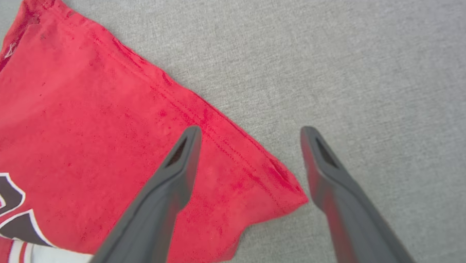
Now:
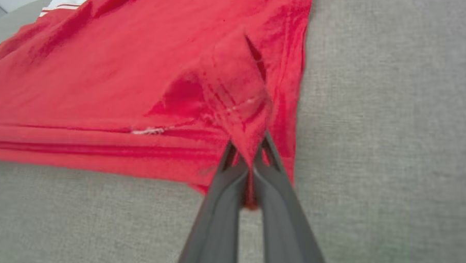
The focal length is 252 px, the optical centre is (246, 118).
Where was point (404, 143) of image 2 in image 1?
[211, 50]
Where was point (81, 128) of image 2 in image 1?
out of view
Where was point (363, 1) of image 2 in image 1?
out of view
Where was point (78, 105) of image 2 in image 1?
out of view
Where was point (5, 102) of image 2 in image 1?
out of view
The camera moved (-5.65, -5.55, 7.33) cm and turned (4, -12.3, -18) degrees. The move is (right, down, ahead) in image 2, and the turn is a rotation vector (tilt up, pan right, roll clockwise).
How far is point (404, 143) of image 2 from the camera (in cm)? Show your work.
Match in image 1: (211, 50)
Lens distortion: small
With the camera's turn undone = (211, 50) rotated by (-4, 12.3, 18) degrees = (284, 69)
Shift in x = 284 - 404 = -120 px
Pixels from centre = 284 - 246 = 38 px
Depth = (focal length · move right - pixels from centre · move ahead) / shift = (252 · (-5.65) - 38 · 7.33) / (-120) = (-1423.8 - 278.54) / (-120) = -1702.34 / (-120) = 14.2 cm
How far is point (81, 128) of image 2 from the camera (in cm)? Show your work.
Match in image 1: out of view, so can't triangulate
Depth ≈ 19.6 cm
